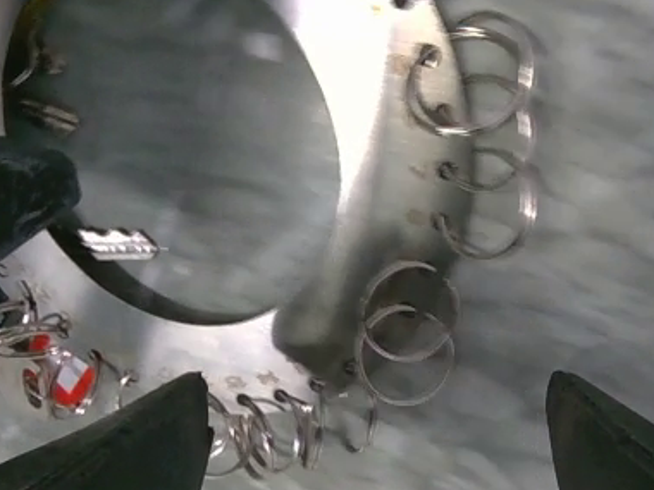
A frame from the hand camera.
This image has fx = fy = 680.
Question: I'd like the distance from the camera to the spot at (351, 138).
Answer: Roughly 149 millimeters

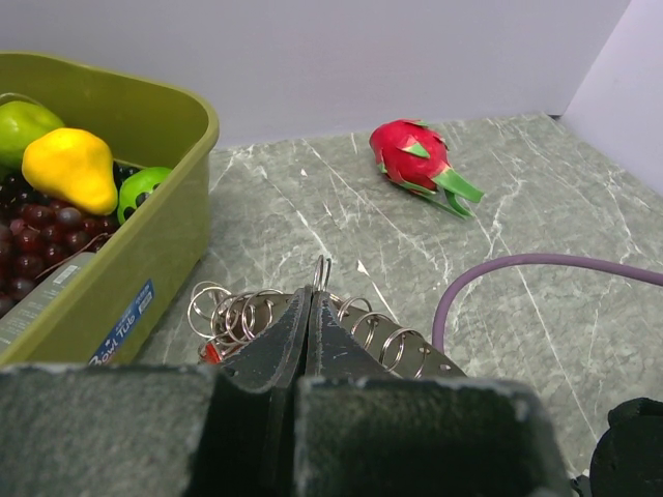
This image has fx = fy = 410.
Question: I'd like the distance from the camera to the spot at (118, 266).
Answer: Roughly 272 millimeters

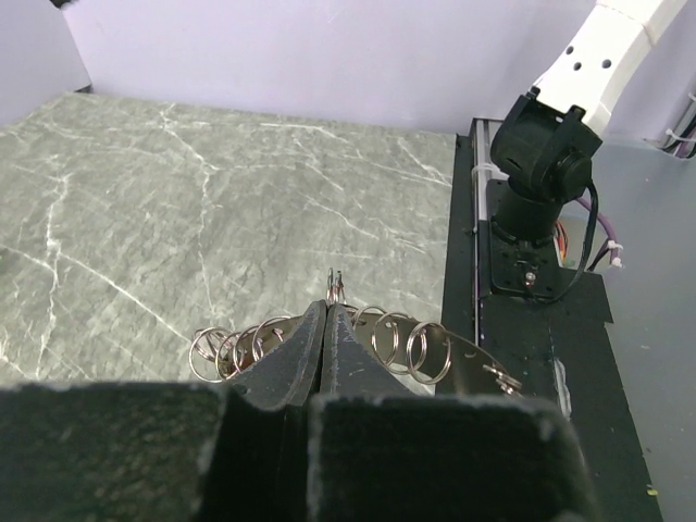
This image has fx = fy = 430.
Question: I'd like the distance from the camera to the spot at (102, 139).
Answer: Roughly 641 millimeters

